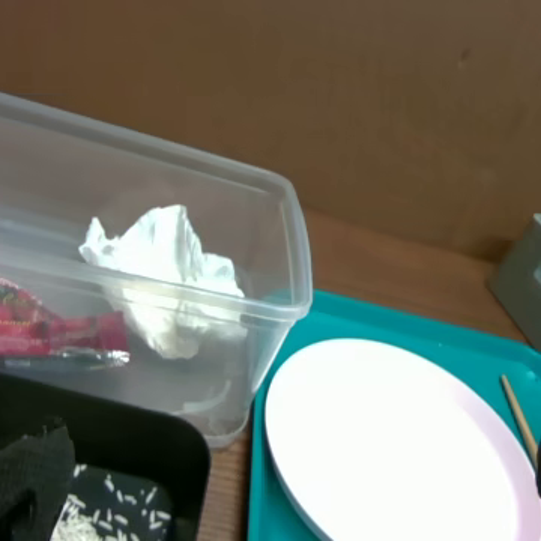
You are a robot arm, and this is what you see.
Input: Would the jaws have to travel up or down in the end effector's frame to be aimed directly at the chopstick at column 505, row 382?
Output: Down.
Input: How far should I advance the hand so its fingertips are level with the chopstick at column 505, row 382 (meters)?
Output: Around 0.279 meters.
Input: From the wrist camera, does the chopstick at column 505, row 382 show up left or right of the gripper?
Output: Right.
